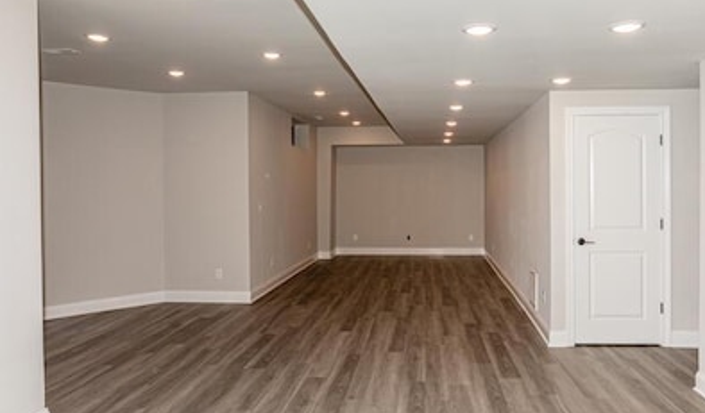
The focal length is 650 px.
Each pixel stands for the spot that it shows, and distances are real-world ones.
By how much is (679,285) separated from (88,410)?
4780mm

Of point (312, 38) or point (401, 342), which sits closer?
point (312, 38)

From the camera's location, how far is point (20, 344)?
351 cm

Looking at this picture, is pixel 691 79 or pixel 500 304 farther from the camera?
pixel 500 304

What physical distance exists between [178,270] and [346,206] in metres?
6.17

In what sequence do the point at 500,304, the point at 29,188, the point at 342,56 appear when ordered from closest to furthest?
the point at 29,188, the point at 342,56, the point at 500,304

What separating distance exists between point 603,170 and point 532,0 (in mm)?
2979

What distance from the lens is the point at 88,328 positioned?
6618 mm

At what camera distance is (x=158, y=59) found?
5.74 meters

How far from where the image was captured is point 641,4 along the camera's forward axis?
122 inches

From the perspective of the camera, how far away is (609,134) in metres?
5.66

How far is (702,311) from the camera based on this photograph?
13.9 ft

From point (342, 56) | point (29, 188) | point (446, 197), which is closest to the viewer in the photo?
point (29, 188)

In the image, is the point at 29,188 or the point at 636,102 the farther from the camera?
the point at 636,102

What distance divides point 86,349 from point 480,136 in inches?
291

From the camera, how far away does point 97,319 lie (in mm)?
7064

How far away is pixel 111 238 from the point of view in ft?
24.9

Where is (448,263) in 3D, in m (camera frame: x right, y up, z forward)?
(1.80, -1.08, 12.05)

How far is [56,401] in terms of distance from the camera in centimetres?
429

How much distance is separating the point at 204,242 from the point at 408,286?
299 cm

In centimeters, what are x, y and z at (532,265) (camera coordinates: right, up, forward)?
(194, -63, 684)

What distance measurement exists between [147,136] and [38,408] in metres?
4.68

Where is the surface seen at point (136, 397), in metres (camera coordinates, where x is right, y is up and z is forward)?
(-1.40, -1.26, 4.32)
